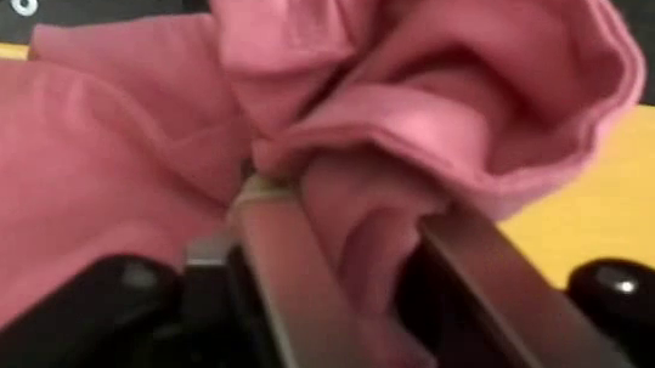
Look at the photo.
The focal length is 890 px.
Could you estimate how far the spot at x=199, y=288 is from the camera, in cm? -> 12.6 centimetres
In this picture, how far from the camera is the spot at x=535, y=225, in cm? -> 69.9 centimetres
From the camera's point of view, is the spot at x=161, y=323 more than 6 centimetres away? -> Yes
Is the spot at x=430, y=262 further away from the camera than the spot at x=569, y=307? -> Yes
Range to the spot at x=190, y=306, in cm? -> 12.2 centimetres
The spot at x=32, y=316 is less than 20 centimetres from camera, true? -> Yes
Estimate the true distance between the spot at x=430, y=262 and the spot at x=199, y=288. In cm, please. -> 3.7 centimetres
